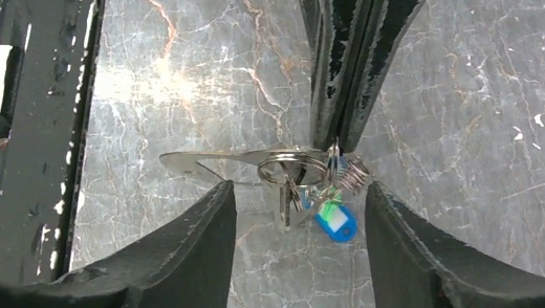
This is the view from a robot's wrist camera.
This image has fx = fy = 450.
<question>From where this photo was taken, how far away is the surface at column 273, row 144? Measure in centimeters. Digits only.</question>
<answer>33.1</answer>
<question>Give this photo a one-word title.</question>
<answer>Reaching</answer>
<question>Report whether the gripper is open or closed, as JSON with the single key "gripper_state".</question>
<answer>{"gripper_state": "open"}</answer>
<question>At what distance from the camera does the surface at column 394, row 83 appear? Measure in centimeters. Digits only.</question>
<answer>34.9</answer>
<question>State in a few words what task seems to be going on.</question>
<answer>picking up a bunch of metal items</answer>
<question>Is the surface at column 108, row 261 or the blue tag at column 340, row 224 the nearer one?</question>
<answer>surface at column 108, row 261</answer>
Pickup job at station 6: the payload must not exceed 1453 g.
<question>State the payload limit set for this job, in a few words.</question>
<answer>1453 g at most</answer>
